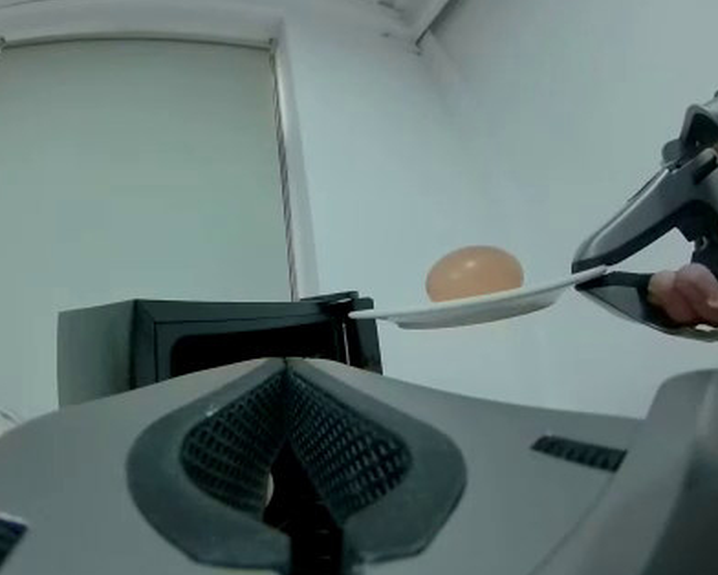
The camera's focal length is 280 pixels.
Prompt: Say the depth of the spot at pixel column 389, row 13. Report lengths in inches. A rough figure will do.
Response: about 56 inches

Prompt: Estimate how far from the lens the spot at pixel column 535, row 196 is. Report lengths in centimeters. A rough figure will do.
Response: about 150 centimeters

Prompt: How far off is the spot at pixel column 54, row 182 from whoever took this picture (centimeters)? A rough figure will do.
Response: about 69 centimeters

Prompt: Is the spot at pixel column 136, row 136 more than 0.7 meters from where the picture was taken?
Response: yep

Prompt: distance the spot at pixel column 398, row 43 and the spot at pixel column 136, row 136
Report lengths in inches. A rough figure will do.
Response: about 74 inches

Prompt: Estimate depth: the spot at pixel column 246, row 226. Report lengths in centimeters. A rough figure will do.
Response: about 114 centimeters

